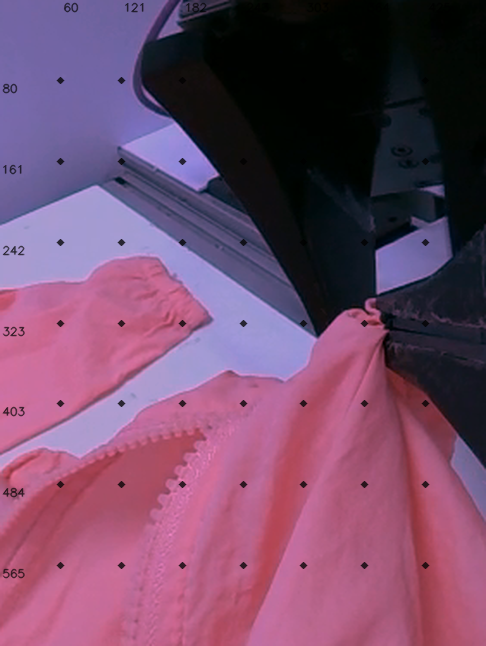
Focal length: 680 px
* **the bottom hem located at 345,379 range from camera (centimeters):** 13
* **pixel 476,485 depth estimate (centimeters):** 30
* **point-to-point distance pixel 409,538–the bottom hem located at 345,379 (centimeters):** 4
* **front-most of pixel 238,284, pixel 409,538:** pixel 409,538
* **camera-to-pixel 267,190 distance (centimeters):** 18
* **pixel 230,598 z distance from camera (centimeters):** 14
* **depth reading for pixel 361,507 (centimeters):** 13
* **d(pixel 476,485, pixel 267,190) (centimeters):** 19
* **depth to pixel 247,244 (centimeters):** 52
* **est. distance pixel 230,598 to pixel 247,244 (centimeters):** 40
